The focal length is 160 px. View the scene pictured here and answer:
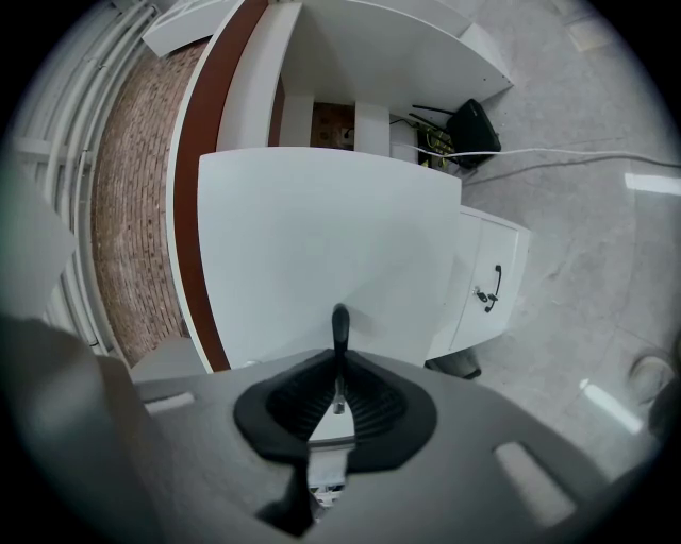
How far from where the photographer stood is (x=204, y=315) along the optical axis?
16.9cm

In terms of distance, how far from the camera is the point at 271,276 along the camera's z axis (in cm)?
10.7

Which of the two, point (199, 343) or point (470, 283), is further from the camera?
point (470, 283)

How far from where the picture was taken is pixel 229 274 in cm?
10.2

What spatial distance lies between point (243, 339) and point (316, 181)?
13.0 centimetres

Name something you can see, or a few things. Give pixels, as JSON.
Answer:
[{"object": "thin black bar", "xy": [341, 325]}]

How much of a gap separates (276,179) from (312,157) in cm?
2.8

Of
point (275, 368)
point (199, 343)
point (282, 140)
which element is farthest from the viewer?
point (282, 140)

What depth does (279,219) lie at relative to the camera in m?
0.10

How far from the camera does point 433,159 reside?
65.1cm

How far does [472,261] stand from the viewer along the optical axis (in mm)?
263

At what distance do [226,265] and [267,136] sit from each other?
194 millimetres

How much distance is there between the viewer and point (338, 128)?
0.63 metres

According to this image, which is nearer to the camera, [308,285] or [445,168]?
[308,285]

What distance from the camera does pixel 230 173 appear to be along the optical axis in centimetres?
8.7

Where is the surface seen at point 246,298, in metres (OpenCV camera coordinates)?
(-0.068, 0.018, 0.107)

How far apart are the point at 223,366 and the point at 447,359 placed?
73.0 cm

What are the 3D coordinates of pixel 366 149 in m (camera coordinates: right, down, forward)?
(0.104, -0.495, 0.549)
